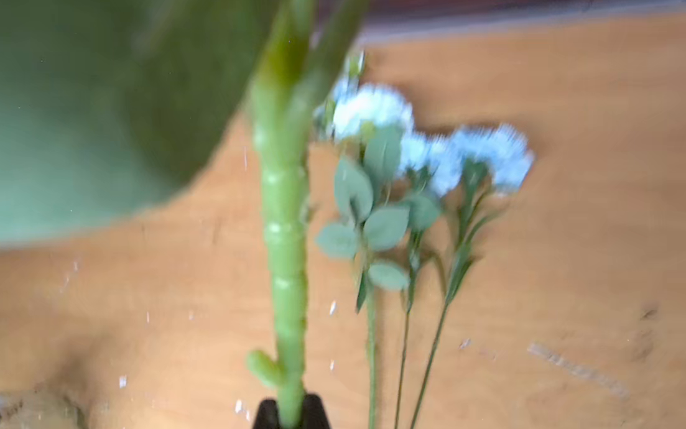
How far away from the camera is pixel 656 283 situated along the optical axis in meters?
0.369

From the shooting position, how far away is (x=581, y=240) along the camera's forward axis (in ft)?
1.271

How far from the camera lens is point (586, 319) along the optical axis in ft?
1.191

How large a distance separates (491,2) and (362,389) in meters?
0.419

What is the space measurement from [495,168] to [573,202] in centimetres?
7.3

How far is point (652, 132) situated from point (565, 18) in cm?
15.4

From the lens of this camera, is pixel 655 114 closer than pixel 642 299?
No

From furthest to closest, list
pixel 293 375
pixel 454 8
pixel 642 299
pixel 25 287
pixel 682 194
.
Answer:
pixel 454 8
pixel 25 287
pixel 682 194
pixel 642 299
pixel 293 375

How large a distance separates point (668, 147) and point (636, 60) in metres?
0.098

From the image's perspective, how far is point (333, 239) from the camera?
0.380m

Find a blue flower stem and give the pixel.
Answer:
(283,234)

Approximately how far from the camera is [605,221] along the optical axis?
15.42 inches

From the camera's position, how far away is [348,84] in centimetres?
42.7

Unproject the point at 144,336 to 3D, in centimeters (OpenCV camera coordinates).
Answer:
(-19.6, 11.1, 39.2)

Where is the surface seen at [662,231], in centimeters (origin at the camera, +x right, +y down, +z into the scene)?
(25.0, 1.0, 38.4)

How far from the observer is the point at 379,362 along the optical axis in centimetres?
36.4

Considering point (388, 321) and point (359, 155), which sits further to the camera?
point (359, 155)

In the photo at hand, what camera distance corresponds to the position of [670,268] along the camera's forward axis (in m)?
0.372
